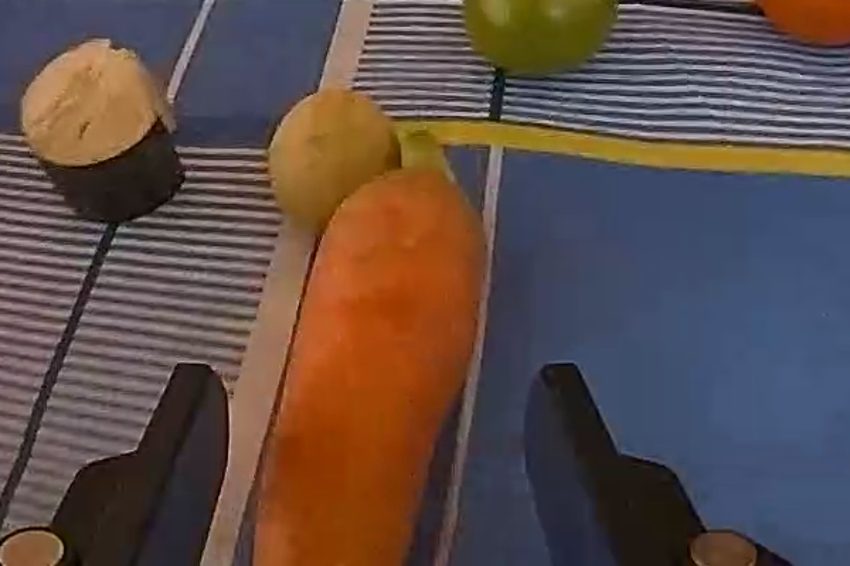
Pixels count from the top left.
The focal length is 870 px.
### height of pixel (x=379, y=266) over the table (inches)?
0.9 inches

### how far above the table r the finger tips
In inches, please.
0.7 inches

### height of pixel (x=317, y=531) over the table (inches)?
0.7 inches

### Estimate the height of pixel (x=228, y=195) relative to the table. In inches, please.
0.0 inches

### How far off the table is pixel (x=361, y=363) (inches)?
0.8 inches

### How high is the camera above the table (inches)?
5.5 inches

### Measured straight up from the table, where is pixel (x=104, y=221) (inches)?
0.0 inches

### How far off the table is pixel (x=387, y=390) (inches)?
0.8 inches

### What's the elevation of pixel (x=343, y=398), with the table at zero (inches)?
0.8 inches

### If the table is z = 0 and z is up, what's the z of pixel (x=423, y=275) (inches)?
0.9 inches

